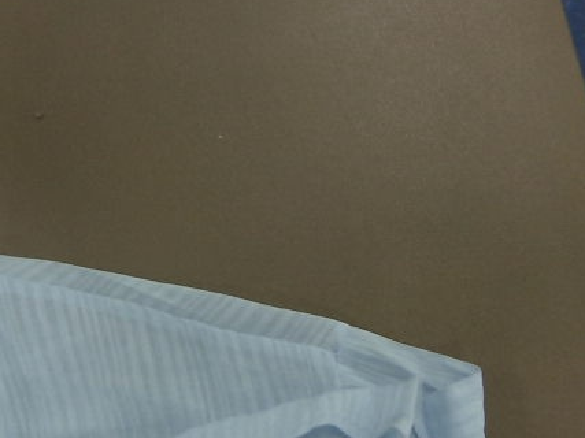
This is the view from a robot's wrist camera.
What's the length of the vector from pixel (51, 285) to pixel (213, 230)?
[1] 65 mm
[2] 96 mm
1

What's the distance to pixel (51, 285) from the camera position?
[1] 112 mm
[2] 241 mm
2

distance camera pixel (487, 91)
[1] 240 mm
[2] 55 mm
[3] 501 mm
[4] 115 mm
1

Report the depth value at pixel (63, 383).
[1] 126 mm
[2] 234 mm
2

